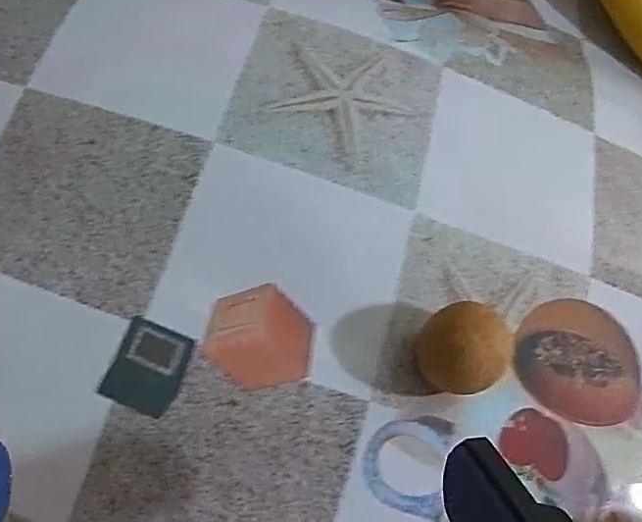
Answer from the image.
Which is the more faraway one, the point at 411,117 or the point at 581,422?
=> the point at 411,117
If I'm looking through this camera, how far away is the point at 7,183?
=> approx. 16.5 cm
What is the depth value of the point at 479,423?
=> approx. 16.8 cm
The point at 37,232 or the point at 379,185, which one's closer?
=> the point at 37,232
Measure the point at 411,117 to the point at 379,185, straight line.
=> approx. 3.1 cm
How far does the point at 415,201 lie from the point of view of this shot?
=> approx. 19.0 cm
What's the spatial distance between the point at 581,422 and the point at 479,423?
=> approx. 3.7 cm
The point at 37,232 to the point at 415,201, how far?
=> approx. 11.6 cm
